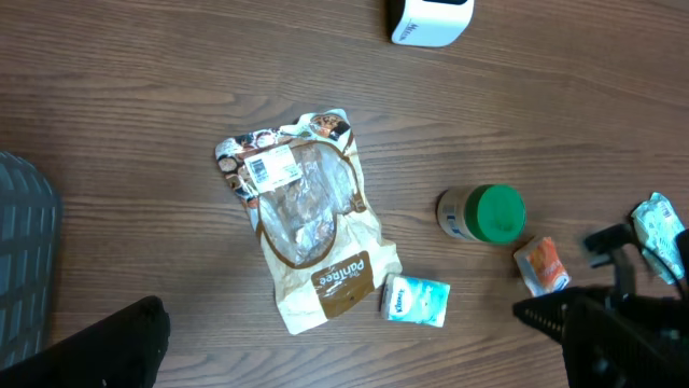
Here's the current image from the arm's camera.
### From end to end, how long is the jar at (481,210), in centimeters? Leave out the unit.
10.0

